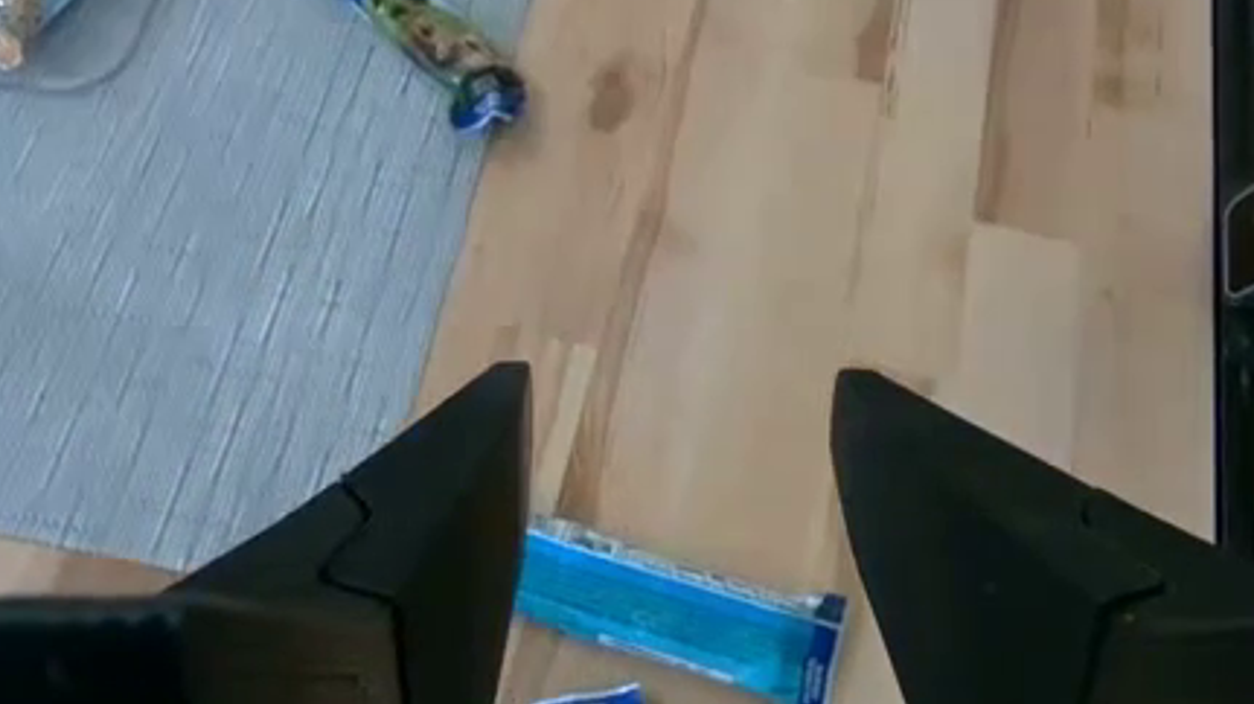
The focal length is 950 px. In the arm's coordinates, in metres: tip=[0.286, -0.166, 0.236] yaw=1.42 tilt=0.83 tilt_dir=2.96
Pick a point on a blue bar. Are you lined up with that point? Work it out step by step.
Blue bar: at (679, 606)
Where the gripper would land, going straight down: (621, 631)
Gap right in the picture ≈ 0.019 m
Gap up in the picture ≈ 0.008 m
Picture right, in the arm's axes = (cos(yaw), sin(yaw)) = (cos(1.42), sin(1.42)) = (0.150, 0.989)
Picture up, in the arm's axes = (-sin(yaw), cos(yaw)) = (-0.989, 0.150)
Move = gap right · picture right + gap up · picture up = 0.019 · (0.150, 0.989) + 0.008 · (-0.989, 0.150) = (-0.005, 0.020) m
Goal = tip + move = (0.286, -0.166) + (-0.005, 0.020) = (0.281, -0.146) m
Length of the move = √((-0.005)² + 0.020²) = 0.021 m
Lined up (within 0.02 m)? 0.021 ≥ 0.02, so no
